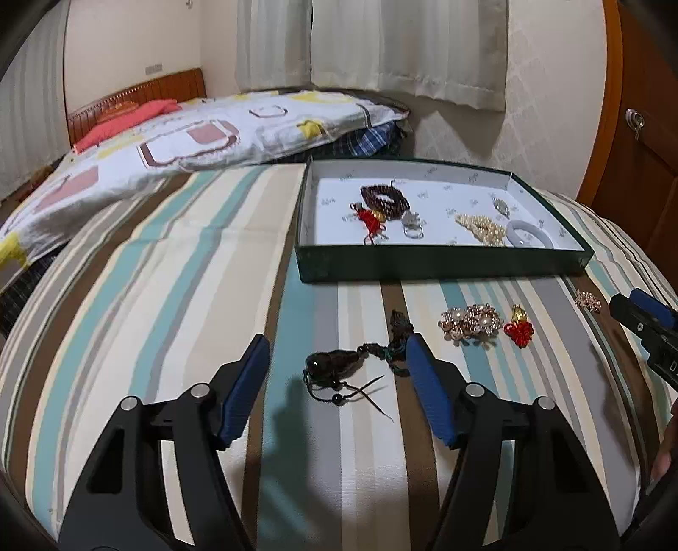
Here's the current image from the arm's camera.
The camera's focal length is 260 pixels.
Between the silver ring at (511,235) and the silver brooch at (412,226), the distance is 120 mm.
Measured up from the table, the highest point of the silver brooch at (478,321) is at 18 mm.
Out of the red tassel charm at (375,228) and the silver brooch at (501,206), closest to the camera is the red tassel charm.
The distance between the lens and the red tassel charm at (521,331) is 154 mm.
